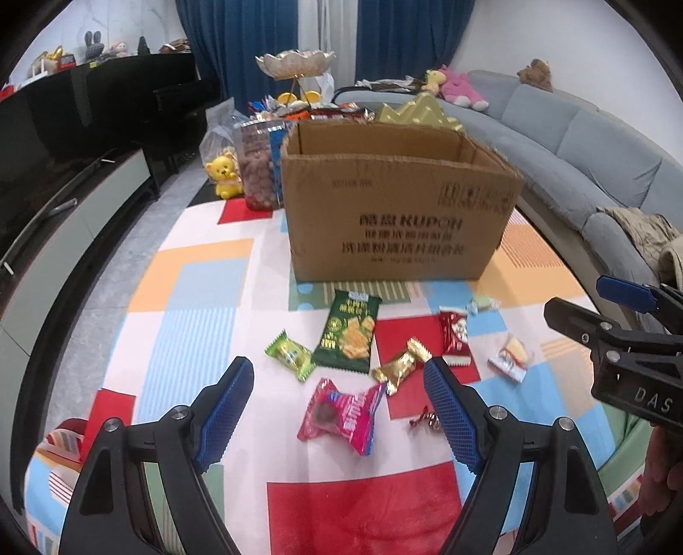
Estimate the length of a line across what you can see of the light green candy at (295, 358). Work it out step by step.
Actual size ≈ 4.4 cm
Endpoints: (273, 340), (311, 372)
Size in pixels = sqrt((311 - 273)^2 + (372 - 340)^2) = 50 px
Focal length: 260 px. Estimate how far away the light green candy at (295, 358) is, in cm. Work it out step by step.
Distance = focal length * actual size / size in pixels = 260 * 4.4 / 50 = 22.9 cm
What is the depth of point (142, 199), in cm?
130.0
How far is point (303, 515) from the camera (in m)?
0.142
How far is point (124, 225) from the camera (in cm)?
113.7
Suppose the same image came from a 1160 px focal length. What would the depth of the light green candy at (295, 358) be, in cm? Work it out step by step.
Distance = focal length * actual size / size in pixels = 1160 * 4.4 / 50 = 102.1 cm
